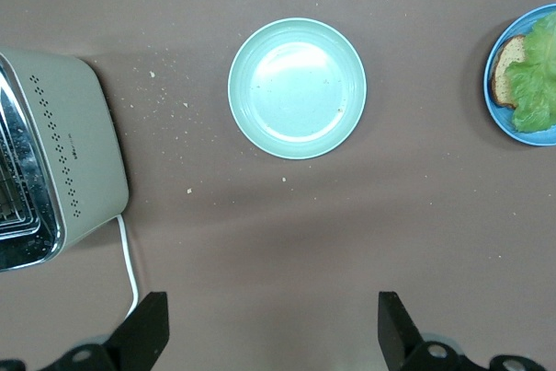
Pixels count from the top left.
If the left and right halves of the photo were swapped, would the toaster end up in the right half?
yes
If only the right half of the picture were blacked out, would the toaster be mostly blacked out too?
no
